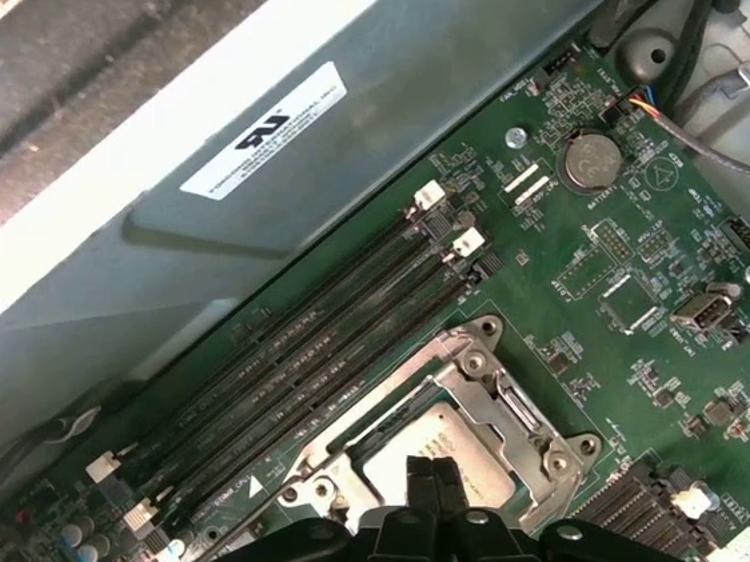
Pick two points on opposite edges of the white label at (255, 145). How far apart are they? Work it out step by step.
Physical size ≈ 2.9 cm
Opposite edges: (199, 194), (338, 75)
Size in pixels = √((338 − 199)² + (194 − 75)²) = 183 px
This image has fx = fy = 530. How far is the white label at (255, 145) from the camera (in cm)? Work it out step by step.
Distance = focal length × physical size ÷ size in pixels = 530 × 2.9 ÷ 183 = 8.4 cm
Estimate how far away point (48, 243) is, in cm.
4.4
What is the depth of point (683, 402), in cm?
19.1
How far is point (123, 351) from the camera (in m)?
0.155
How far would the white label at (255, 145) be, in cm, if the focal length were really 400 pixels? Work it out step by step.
Distance = focal length × physical size ÷ size in pixels = 400 × 2.9 ÷ 183 = 6.3 cm
